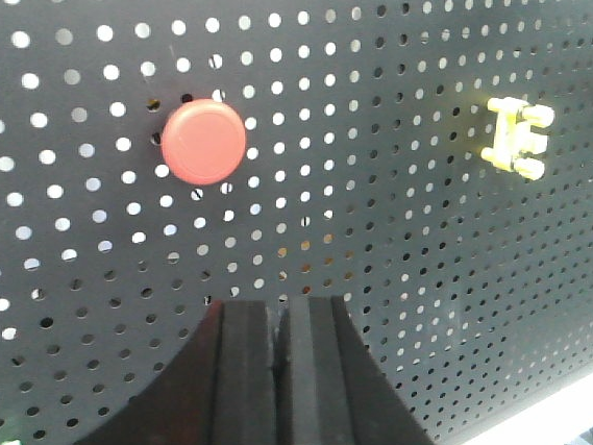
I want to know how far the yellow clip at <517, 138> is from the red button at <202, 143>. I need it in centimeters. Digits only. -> 19
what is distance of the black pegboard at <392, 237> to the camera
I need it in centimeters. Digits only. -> 33
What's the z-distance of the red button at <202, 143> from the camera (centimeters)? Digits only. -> 22
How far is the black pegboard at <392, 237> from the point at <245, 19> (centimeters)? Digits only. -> 17
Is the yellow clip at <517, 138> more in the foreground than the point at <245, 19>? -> no
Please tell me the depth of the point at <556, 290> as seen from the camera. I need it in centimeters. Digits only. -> 46
